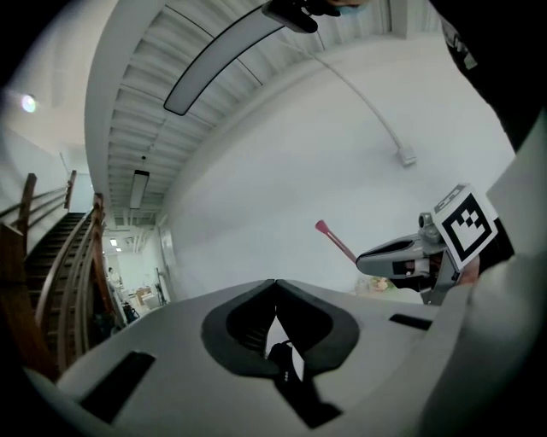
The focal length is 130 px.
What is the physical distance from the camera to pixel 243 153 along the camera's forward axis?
3.346ft

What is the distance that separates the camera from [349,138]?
1.970 feet

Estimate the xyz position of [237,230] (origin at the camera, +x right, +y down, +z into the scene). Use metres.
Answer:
(-0.301, 0.108, 1.051)

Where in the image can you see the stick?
(335, 241)

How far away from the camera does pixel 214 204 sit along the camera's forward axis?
1.217 metres

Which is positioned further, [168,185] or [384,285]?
[168,185]

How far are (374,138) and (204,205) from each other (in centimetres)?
156.3

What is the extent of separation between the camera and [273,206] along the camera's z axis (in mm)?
866

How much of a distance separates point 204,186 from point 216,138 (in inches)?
22.05

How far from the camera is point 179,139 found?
125.6 centimetres

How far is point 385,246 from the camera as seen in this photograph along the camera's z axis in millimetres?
189

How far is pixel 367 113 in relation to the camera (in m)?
0.525

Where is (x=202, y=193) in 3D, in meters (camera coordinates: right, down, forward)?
(-0.797, -0.272, 1.348)

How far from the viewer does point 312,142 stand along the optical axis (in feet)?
2.347

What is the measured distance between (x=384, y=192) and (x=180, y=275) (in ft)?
9.152

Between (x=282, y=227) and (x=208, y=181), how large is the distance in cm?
99.1

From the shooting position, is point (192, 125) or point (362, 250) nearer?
point (362, 250)

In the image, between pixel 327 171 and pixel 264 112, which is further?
pixel 264 112
